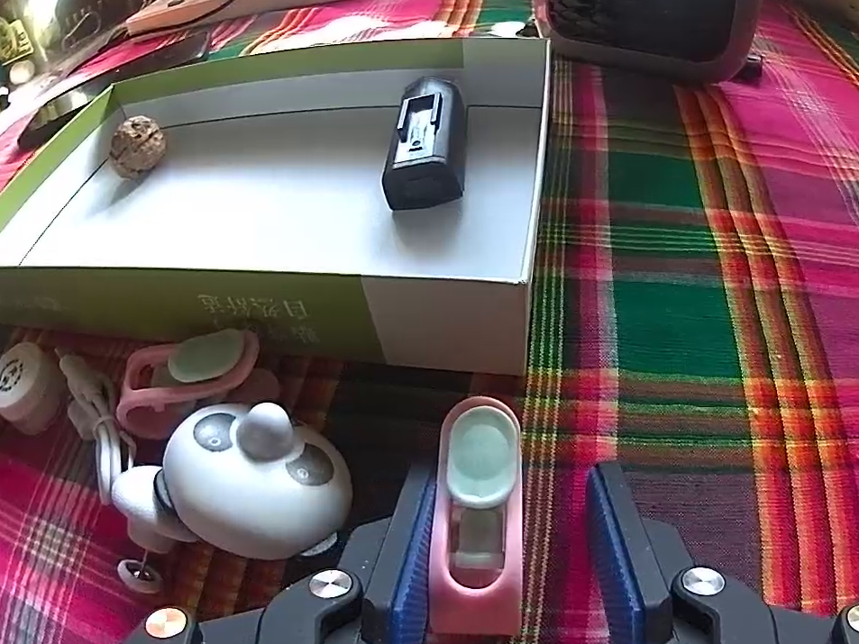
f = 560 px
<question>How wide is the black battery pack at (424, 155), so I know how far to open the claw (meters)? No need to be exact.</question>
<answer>0.03 m</answer>
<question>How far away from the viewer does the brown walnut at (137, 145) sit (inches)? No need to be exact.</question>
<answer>8 in</answer>
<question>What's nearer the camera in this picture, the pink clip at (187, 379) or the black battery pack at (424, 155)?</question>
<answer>The pink clip</answer>
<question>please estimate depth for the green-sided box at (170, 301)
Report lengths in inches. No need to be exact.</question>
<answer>5 in</answer>
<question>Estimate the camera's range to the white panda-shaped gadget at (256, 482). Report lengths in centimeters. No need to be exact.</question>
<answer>11 cm</answer>
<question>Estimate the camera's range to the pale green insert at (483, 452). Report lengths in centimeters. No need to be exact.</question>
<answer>11 cm</answer>
